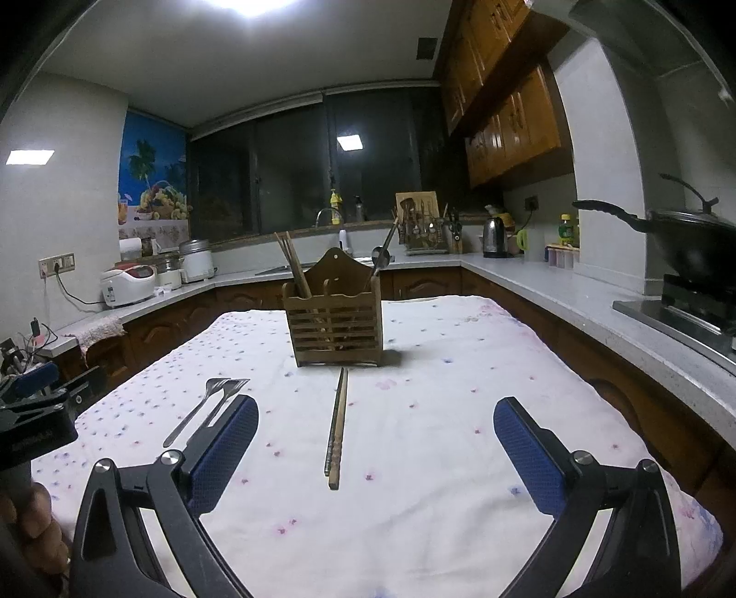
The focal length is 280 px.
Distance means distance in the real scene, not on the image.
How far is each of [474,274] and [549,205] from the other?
717mm

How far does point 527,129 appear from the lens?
87.2 cm

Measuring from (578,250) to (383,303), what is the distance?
0.750m

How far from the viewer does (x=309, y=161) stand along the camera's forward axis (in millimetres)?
1974

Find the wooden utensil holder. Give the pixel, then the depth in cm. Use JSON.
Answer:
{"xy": [333, 324], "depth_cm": 43.3}

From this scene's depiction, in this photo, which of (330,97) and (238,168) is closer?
(330,97)

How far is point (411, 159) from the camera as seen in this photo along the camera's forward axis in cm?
191.2

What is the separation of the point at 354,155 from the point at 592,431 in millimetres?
2229

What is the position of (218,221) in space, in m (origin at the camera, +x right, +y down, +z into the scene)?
(-1.356, -0.813, 2.104)

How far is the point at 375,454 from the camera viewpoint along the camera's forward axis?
9.79 inches

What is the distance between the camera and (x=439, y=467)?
0.732 ft

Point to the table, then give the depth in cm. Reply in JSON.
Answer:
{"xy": [460, 368], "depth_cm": 40.0}

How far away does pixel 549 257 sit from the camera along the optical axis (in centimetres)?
103.6

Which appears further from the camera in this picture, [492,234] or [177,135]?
[177,135]

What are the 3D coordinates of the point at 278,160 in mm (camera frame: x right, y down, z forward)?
(-787, -1263, 1982)

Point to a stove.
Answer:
(696, 325)

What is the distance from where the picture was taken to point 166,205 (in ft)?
5.670

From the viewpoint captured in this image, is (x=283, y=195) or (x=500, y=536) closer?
(x=500, y=536)

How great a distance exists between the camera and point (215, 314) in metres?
1.517

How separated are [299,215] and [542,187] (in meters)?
1.740
